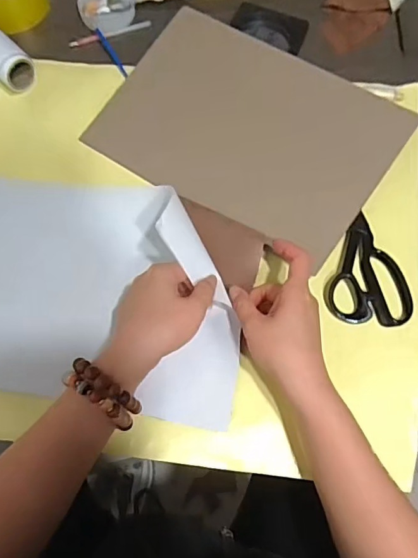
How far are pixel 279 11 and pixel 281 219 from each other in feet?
0.920

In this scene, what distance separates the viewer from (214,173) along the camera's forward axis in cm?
57.5

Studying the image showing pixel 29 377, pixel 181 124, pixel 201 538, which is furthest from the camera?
pixel 181 124

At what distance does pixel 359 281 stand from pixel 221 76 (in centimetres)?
29.4

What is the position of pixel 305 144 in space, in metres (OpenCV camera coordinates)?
(0.107, -0.145, 0.573)

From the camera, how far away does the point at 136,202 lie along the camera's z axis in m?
0.522

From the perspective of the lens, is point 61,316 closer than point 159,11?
Yes

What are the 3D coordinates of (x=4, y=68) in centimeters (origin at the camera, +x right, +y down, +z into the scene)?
(-23.3, -23.3, 57.6)

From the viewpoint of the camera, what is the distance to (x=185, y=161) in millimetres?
582

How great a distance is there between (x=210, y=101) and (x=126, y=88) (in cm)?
10.3

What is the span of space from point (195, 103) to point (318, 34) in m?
0.184

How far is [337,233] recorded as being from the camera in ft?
1.730

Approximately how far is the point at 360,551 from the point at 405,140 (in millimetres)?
414

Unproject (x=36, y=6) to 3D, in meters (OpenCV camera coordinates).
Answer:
(-0.219, -0.337, 0.659)

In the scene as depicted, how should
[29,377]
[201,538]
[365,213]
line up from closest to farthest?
[201,538] → [29,377] → [365,213]

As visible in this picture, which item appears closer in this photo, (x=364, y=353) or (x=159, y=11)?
(x=364, y=353)

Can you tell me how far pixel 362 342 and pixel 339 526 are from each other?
0.183m

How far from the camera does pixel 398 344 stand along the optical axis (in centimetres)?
48.7

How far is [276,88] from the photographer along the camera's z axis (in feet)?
1.957

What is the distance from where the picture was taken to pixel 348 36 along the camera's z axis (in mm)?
650

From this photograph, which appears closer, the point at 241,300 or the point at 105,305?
the point at 241,300

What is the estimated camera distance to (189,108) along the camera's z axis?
1.975 ft

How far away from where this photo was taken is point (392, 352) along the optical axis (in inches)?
19.04
